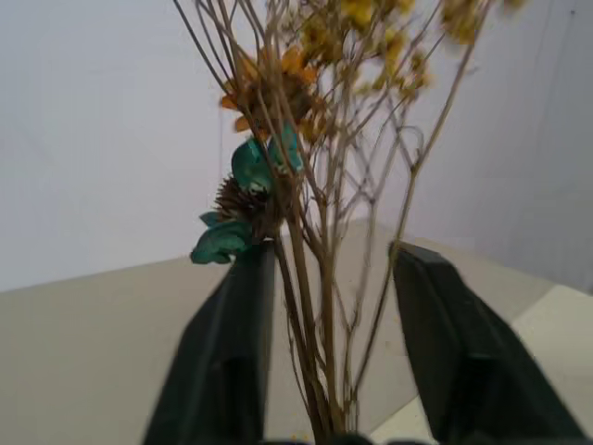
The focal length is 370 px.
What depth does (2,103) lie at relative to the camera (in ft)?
1.278

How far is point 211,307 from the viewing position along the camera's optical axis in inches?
3.05

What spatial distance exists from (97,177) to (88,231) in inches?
2.88

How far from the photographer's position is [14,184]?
0.415 metres

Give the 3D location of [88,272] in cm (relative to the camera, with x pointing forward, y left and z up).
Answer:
(49.3, 28.4, -6.5)

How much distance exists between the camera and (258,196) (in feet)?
0.366

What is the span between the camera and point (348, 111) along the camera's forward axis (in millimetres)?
117

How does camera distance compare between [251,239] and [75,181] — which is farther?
[75,181]

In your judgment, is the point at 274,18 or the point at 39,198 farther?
the point at 39,198

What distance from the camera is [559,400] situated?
0.063m

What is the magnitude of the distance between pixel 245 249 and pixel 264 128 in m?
0.038

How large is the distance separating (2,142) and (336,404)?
46.5 cm

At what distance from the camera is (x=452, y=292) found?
0.243 feet

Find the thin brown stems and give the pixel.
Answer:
(315, 307)

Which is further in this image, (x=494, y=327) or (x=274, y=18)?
(x=274, y=18)

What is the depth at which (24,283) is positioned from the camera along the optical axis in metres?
0.450

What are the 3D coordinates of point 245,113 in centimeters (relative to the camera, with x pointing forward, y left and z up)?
(11.3, 1.6, 3.4)

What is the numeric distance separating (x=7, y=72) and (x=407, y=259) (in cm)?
48.1
